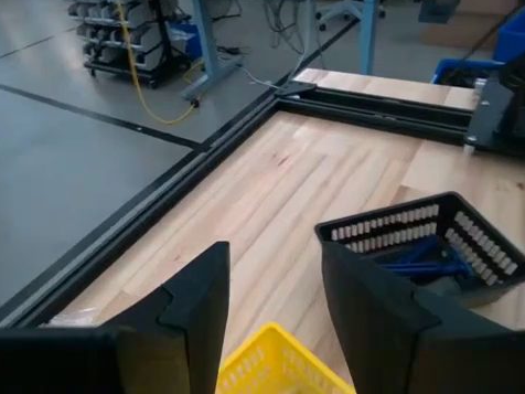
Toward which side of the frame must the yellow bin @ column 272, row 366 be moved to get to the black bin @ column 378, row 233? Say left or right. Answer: right
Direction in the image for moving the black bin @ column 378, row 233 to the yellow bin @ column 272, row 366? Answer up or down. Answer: down
